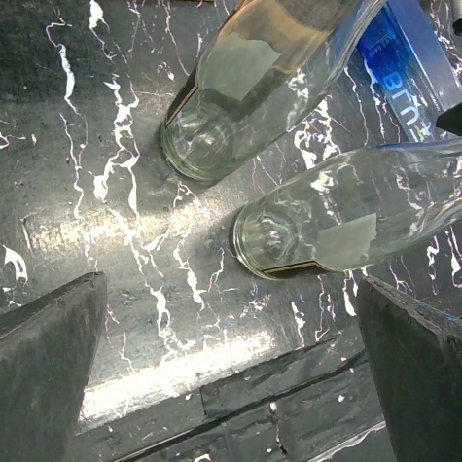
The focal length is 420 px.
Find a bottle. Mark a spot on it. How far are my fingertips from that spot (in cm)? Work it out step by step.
Where the fingertips would meet: pixel (229, 282), depth ≈ 14.9 cm
Bottle: pixel (273, 58), depth ≈ 24.0 cm
Forward = object depth - fingertip depth = 24.0 - 14.9 = 9.1 cm
Right of the fingertips ≈ 2.4 cm
Down from the fingertips ≈ -11.7 cm
Straight-line distance = √(forward² + right² + down²) = √(9.1² + 2.4² + (-11.7)²) = 15.0 cm
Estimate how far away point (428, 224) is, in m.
0.236
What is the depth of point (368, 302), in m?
0.140
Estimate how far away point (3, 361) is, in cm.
8.2
